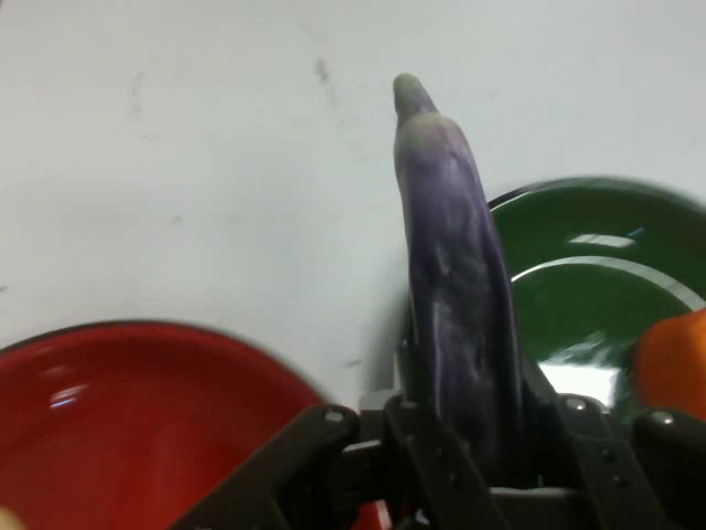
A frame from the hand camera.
Question: Where in the image do you see a green plate, and how far from the camera (in centimeters)?
Answer: column 575, row 232, 37.1 centimetres

Question: camera to the point at column 510, row 435 distance pls
(in centimeters)
Answer: 14.9

Question: Find the red plate and give the pixel.
Answer: column 145, row 407

Question: Find the eggplant. Give the pixel, then the depth in centimeters.
Answer: column 459, row 308, 15.9 centimetres

